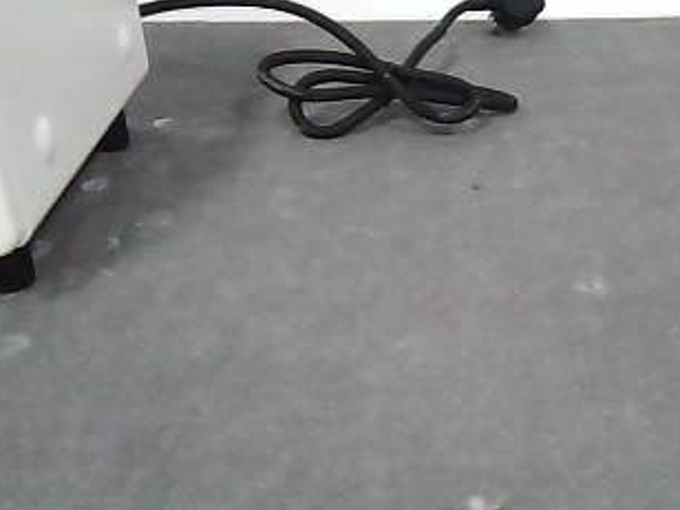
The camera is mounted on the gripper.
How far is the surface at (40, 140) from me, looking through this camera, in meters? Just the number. 0.419
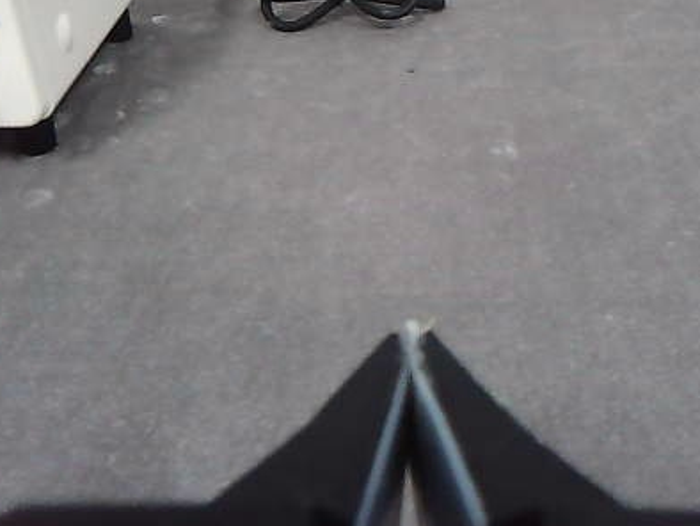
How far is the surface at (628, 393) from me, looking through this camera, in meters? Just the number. 0.278
